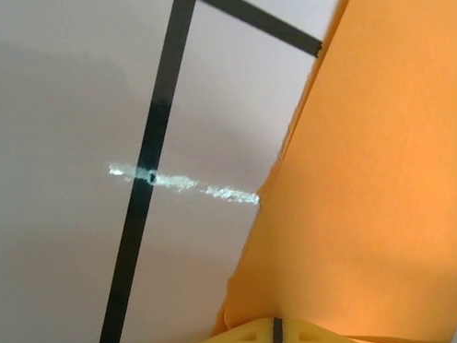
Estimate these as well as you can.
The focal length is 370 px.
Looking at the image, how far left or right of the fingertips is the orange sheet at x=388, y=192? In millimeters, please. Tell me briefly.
Looks like 32 mm to the right.

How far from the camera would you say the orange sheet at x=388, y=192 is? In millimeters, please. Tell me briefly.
The depth is 106 mm.

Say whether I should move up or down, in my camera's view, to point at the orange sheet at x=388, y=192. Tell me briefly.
Up, as the camera sees it.

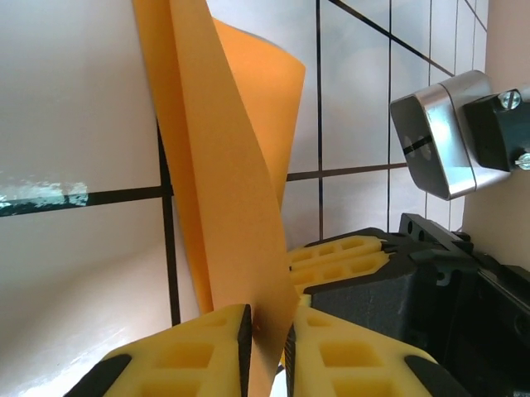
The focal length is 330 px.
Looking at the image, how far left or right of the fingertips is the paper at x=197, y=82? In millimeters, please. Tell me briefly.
Looks like 19 mm to the left.

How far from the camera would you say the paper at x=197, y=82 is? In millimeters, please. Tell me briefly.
The depth is 88 mm.

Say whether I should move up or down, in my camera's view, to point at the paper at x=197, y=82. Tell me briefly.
Up, as the camera sees it.

